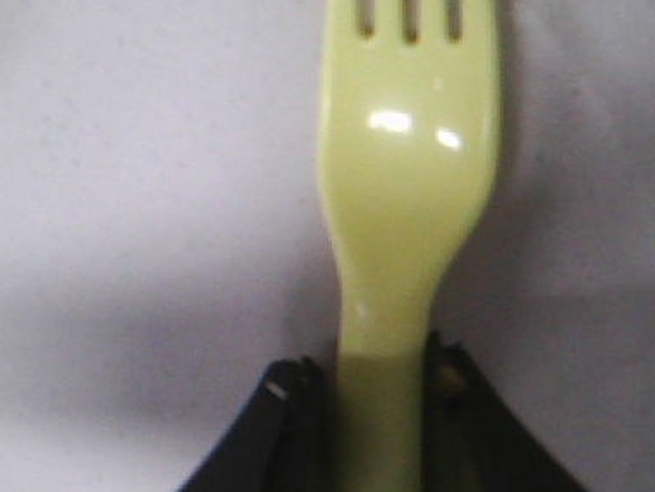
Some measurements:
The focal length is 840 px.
Let me know the depth of pixel (243, 171). In m, please. 0.123
Am I right that pixel (210, 482) is closer to the camera than pixel (430, 408), or not? Write 1 for yes and 0 for no. 1
Not the pixel distance, the real one: how far is pixel (530, 190) from pixel (243, 171) (m)? 0.041
How long would a straight line from pixel (210, 482) to pixel (384, 234) be (m)? 0.038
